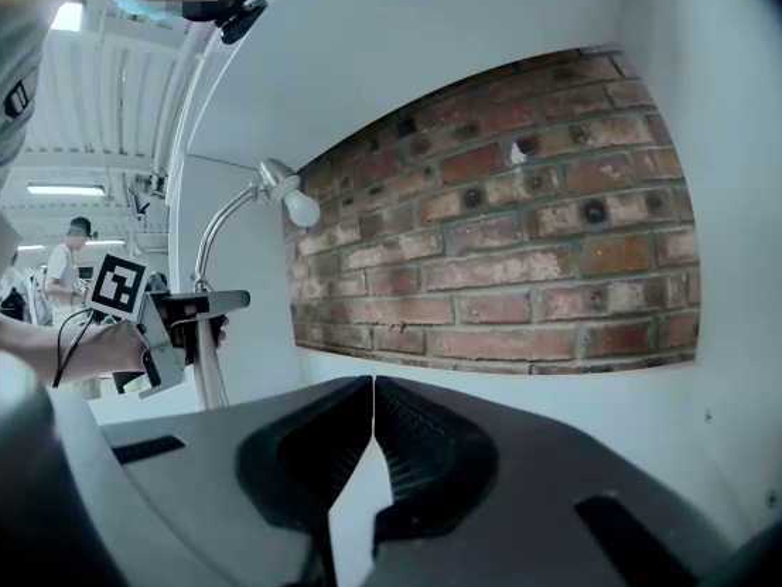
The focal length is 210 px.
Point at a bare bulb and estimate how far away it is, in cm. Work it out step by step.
Position in the image: (301, 207)
Endpoints: (294, 190), (312, 226)
Span in pixels = √((312 - 294)² + (226 - 190)²) = 40 px
True span ≈ 6.3 cm
Distance from the camera = focal length · true span / span in pixels = 210 · 6.3 / 40 = 33.1 cm
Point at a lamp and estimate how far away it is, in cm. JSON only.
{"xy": [280, 184], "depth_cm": 29.3}
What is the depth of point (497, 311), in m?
0.298
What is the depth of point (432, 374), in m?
0.298
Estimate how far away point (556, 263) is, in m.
0.246
